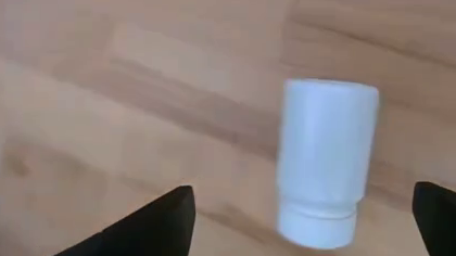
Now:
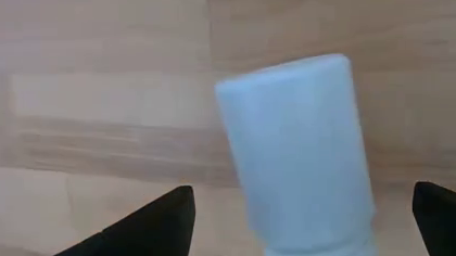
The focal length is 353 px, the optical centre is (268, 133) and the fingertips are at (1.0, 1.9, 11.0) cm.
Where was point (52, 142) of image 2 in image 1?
[130, 82]
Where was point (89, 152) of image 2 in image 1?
[157, 99]
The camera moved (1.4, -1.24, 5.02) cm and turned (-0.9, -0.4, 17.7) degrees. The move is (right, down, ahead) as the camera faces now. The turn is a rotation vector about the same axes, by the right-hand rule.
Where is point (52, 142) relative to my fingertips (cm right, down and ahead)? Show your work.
Same point in image 1: (130, 82)
Lens distortion: small
Without the rotation = (130, 82) rotated by (0.9, 0.4, -17.7) degrees = (123, 121)
Shift in x = 123 - 52 = 71 px
Pixels from centre = 123 - 268 = -145 px
Depth = (focal length · move right - pixels from centre · move ahead) / shift = (353 · 1.4 - (-145) · 5.02) / 71 = (494.2 - (-727.9)) / 71 = 1222.1 / 71 = 17.2 cm
Right of the camera ≈ -10.7 cm
Down from the camera ≈ 0.4 cm
From the fingertips = (right, down, depth) - fingertips = (-10.7, 0.4, 17.2) - (1.0, 1.9, 11.0) = (-11.7, -1.5, 6.2) cm
Between the fingers? no
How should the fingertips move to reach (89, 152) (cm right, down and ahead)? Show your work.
Same point in image 1: (157, 99)
Lens distortion: small
Without the rotation = (157, 99) rotated by (0.9, 0.4, -17.7) degrees = (154, 129)
Shift in x = 154 - 89 = 65 px
Pixels from centre = 154 - 268 = -114 px
Depth = (focal length · move right - pixels from centre · move ahead) / shift = (353 · 1.4 - (-114) · 5.02) / 65 = (494.2 - (-572.28)) / 65 = 1066.48 / 65 = 16.4 cm
Right of the camera = (x - centre x) · depth / focal length = (89 - 268) · 16.4 / 353 = -8.3 cm
Down from the camera = (y - centre y) · depth / focal length = (152 - 133) · 16.4 / 353 = 0.9 cm
From the fingertips = (right, down, depth) - fingertips = (-8.3, 0.9, 16.4) - (1.0, 1.9, 11.0) = (-9.3, -1.0, 5.4) cm
Between the fingers? no
